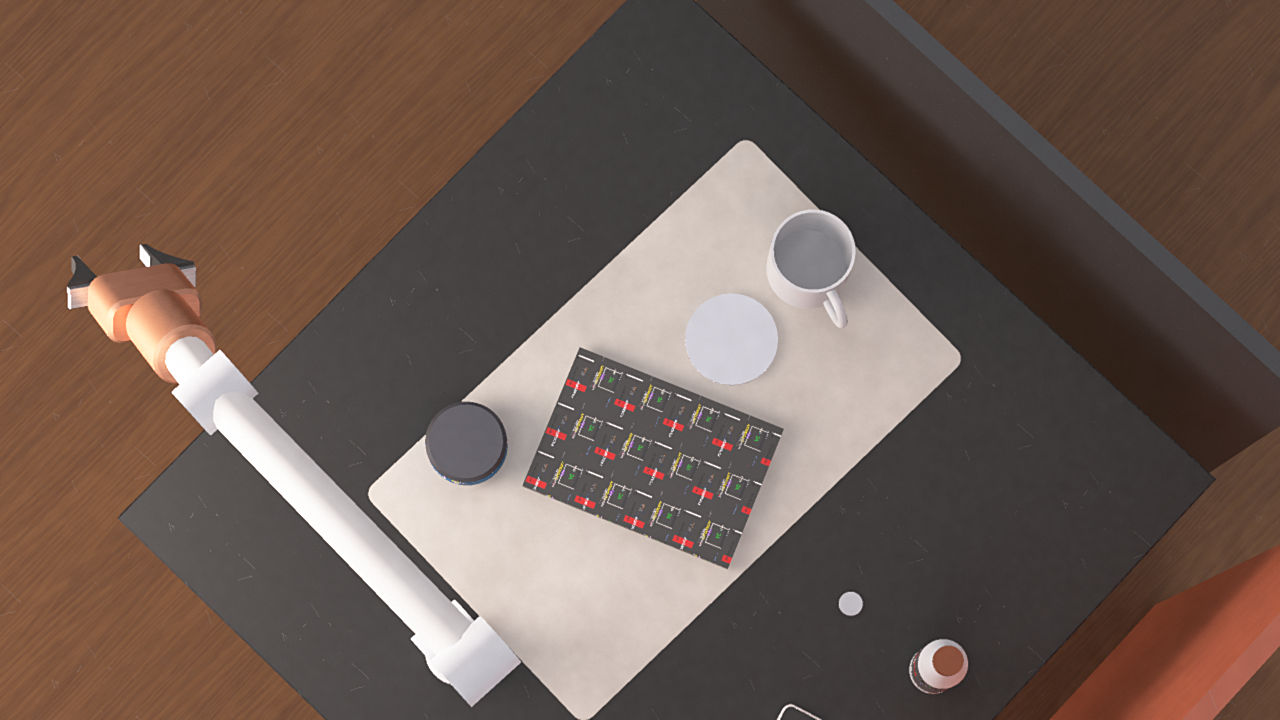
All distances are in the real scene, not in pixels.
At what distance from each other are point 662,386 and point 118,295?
0.63 meters

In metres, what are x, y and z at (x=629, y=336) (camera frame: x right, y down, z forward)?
(-0.011, -0.025, 3.232)

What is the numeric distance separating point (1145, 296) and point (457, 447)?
0.74 m

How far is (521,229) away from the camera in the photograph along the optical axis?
127.97 inches

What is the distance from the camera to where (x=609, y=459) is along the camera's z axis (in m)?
3.20

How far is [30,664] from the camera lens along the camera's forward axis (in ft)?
13.14

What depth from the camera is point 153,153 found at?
13.511 ft

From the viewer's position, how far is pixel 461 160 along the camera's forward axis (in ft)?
13.52

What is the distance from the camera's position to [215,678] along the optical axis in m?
4.00

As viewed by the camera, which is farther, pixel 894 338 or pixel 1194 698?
pixel 894 338

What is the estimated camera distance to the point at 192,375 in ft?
8.99

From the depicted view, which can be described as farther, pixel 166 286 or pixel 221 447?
pixel 221 447

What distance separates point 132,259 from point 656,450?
115.5 centimetres

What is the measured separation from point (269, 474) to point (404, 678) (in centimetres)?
53.2

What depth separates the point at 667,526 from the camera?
318.8 centimetres

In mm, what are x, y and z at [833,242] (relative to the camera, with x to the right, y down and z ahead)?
(205, -125, 3246)

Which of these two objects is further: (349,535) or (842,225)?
(842,225)

